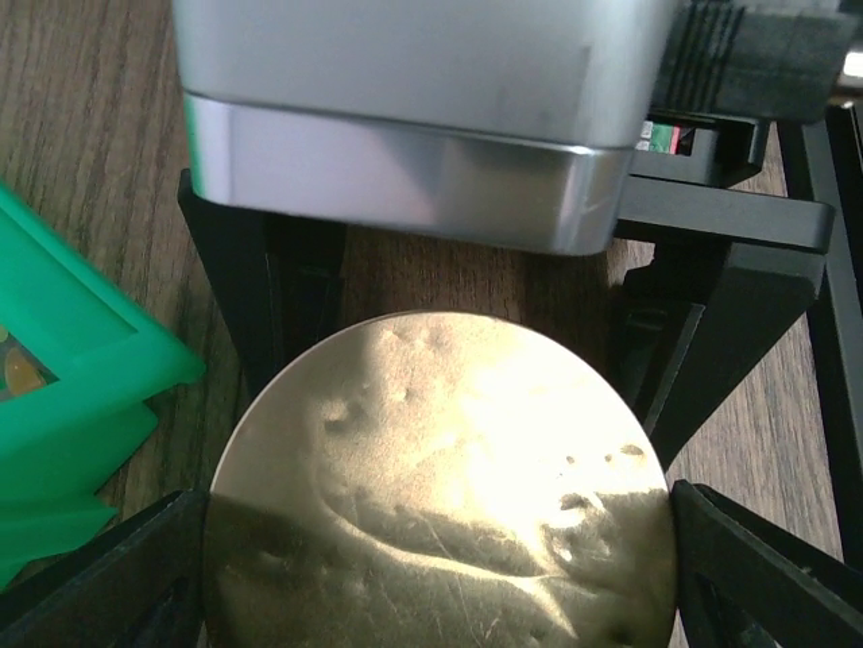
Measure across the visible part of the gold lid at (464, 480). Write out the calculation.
Real size ~ 7.7 cm
Opposite edges: (215, 480), (664, 480)
Size in the image = 664 - 215 = 449 px
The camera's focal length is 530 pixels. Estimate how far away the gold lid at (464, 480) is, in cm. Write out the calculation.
Depth = focal length * real size / size in the image = 530 * 7.7 / 449 = 9.1 cm
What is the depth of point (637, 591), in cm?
8.7
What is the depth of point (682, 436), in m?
0.114
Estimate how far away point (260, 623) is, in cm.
8.6
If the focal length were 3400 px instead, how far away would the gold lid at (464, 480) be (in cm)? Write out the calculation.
Depth = focal length * real size / size in the image = 3400 * 7.7 / 449 = 58.3 cm
